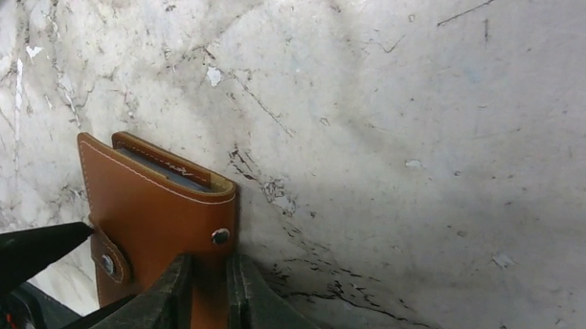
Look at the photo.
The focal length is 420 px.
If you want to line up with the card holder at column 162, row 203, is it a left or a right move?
It's left for the card holder at column 162, row 203.
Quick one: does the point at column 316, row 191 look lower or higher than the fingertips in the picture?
The point at column 316, row 191 is higher in the picture.
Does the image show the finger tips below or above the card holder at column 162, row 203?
The finger tips appear below the card holder at column 162, row 203 in the image.
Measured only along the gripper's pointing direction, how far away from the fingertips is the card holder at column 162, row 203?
Roughly 1.6 cm.
